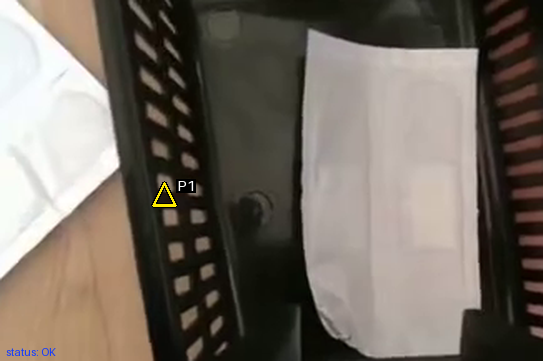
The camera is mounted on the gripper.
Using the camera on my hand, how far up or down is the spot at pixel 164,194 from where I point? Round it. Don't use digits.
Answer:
up by three centimetres
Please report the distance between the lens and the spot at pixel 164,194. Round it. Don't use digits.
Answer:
eleven centimetres
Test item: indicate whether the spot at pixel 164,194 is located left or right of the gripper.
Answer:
left
